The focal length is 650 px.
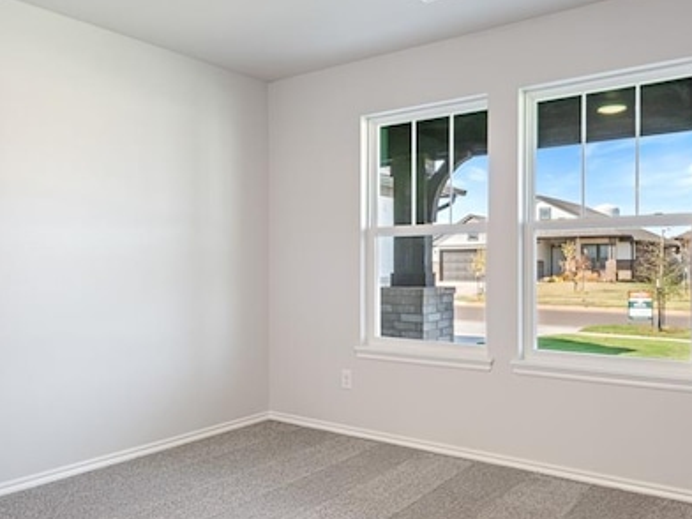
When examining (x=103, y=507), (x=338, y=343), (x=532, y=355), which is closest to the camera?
(x=103, y=507)

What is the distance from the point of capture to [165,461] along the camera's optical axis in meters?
3.66

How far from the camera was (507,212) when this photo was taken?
3569 mm

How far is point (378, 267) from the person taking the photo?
13.9ft

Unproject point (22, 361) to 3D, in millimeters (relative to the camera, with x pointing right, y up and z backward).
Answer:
(-1609, -505, -3275)

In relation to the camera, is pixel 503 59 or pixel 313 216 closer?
pixel 503 59

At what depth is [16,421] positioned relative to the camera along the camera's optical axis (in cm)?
325

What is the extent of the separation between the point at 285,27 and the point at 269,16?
0.54ft

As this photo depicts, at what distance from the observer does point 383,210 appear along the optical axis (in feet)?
13.9

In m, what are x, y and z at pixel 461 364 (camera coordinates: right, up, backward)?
(0.67, -0.60, -3.72)

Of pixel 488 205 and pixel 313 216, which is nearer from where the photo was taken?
pixel 488 205

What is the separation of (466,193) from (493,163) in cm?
29

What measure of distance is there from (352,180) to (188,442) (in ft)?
6.35

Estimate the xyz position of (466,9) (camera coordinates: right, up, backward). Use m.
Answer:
(0.62, 1.28, -3.31)

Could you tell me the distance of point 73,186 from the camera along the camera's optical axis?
3501 millimetres

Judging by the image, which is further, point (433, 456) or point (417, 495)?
point (433, 456)

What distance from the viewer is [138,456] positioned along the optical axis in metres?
3.76

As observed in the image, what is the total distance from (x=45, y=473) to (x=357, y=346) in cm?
189

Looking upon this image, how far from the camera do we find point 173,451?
12.7ft

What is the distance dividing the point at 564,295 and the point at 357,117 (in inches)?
68.2

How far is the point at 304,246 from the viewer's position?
4.47m

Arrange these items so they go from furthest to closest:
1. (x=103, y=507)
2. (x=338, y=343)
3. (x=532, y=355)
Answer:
(x=338, y=343) > (x=532, y=355) > (x=103, y=507)

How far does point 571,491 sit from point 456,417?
2.65 feet
